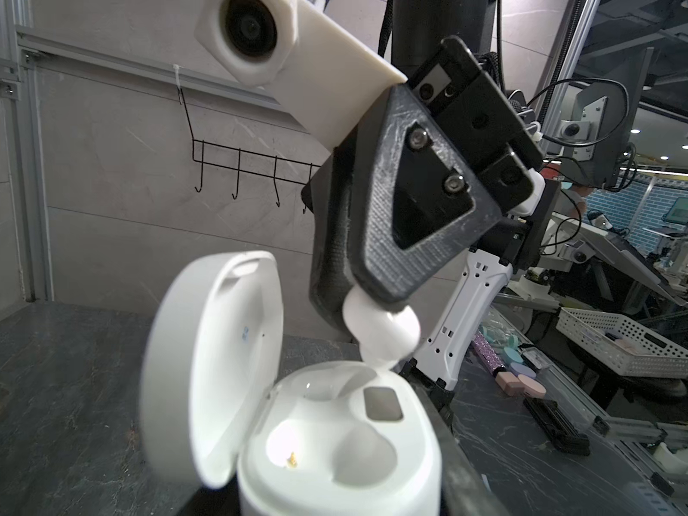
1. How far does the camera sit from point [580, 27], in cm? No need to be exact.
Close to 55 cm.
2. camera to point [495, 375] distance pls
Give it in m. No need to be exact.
Maybe 0.72 m.
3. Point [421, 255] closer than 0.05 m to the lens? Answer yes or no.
no
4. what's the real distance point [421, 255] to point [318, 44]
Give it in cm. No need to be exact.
Approximately 9 cm.
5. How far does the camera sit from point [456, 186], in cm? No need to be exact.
11 cm or so.
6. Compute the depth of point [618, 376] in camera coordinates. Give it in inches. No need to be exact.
Roughly 37 in from the viewpoint.
